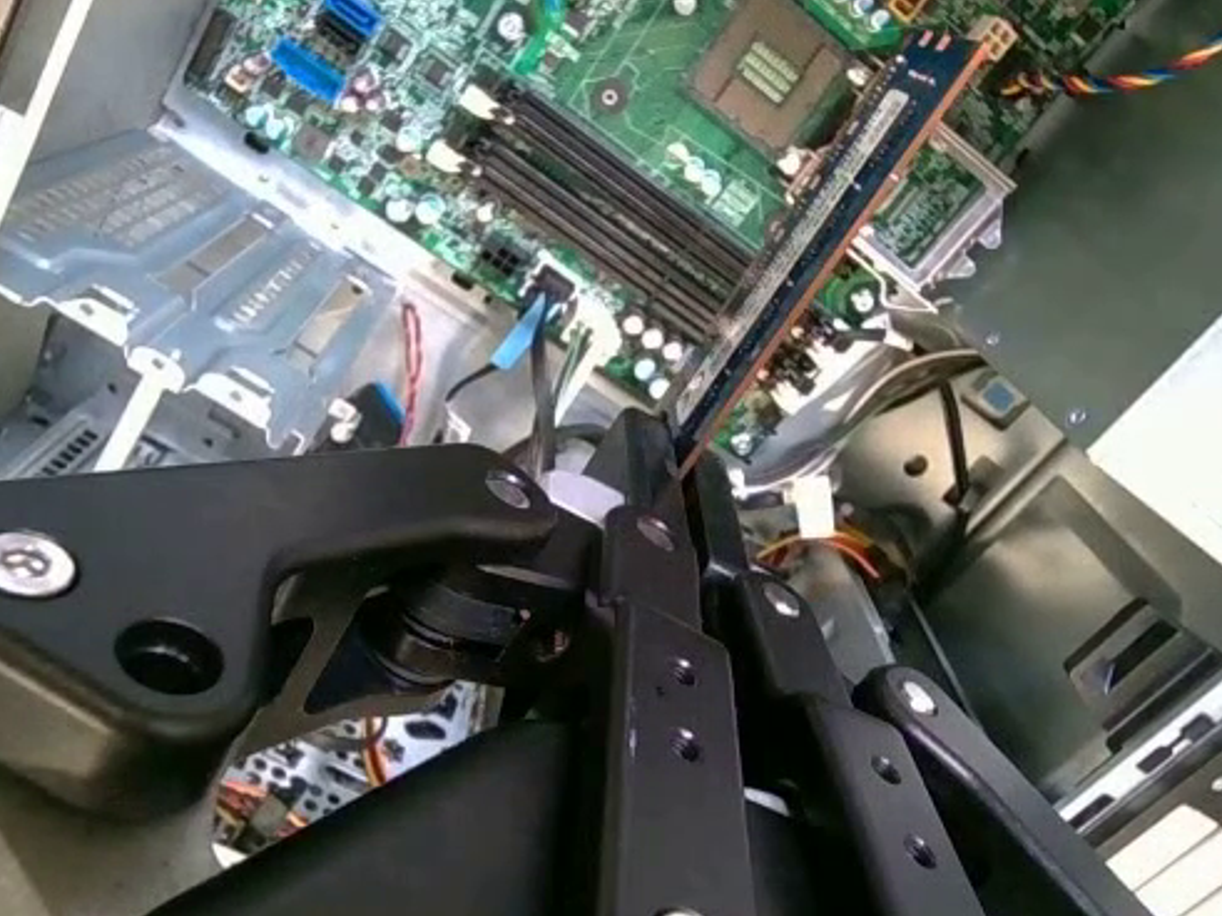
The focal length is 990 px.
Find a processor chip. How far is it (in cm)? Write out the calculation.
Location: (770, 70)
Edges: (730, 121), (808, 19)
Span in the image = √((808 − 730)² + (121 − 19)²) = 128 px
Actual span ≈ 4.1 cm
Depth = focal length × actual span / span in the image = 990 × 4.1 / 128 = 31.7 cm
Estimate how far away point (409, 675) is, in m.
0.105
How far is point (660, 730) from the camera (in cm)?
8.2
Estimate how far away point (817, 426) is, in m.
0.401
